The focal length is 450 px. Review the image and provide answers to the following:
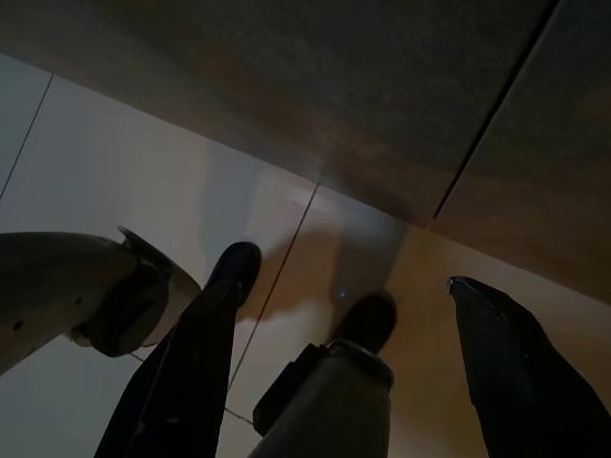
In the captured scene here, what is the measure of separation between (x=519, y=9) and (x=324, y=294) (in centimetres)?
57.4

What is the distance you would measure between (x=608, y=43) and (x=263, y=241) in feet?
1.974

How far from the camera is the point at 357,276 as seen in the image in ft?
2.154

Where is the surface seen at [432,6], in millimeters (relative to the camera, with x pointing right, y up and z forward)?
(38, 67, 130)

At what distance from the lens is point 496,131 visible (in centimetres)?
20.0

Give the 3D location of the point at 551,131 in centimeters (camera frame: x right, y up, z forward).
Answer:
(10.1, 4.0, 17.8)

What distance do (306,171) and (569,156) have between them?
0.428 m

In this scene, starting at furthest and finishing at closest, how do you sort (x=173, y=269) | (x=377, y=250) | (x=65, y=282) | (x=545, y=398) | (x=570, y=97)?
(x=377, y=250)
(x=173, y=269)
(x=65, y=282)
(x=570, y=97)
(x=545, y=398)

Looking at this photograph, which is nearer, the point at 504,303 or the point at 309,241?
the point at 504,303

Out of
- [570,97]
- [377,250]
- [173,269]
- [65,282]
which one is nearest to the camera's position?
[570,97]

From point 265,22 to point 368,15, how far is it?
0.057m

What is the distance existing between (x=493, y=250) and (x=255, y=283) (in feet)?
1.152

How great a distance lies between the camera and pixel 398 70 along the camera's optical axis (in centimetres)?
18.2

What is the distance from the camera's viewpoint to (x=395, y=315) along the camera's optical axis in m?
0.639

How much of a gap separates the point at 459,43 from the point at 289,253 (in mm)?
555

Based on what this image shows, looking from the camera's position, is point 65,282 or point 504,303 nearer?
point 504,303

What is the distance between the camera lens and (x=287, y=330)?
2.211 feet

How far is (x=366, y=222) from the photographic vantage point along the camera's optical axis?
2.157 ft

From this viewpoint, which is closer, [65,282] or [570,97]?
[570,97]

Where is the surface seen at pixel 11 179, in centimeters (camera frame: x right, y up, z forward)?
(-55.3, 9.3, 83.2)

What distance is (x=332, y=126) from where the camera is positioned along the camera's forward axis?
303 mm

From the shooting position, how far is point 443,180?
0.326 m

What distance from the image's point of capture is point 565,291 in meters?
0.581
